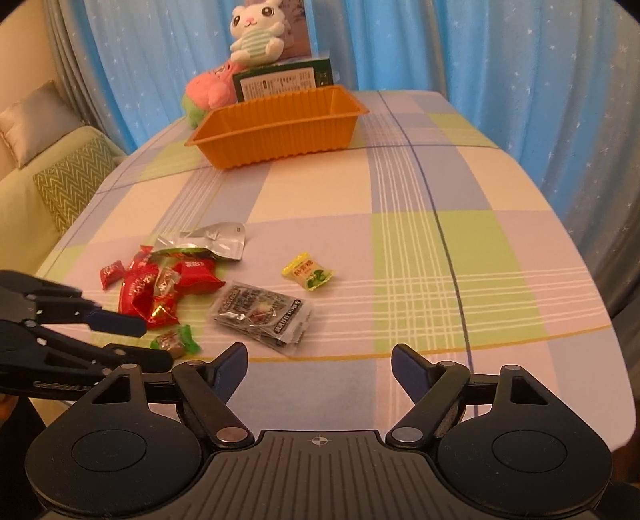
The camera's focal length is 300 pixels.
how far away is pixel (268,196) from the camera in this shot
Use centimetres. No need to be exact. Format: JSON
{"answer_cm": 38}
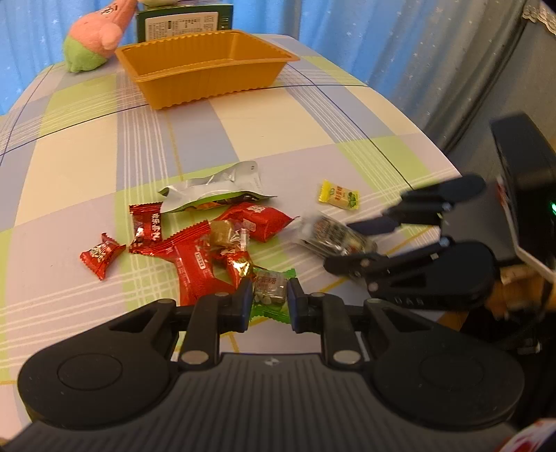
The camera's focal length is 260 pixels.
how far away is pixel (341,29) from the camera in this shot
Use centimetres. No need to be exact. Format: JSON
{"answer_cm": 74}
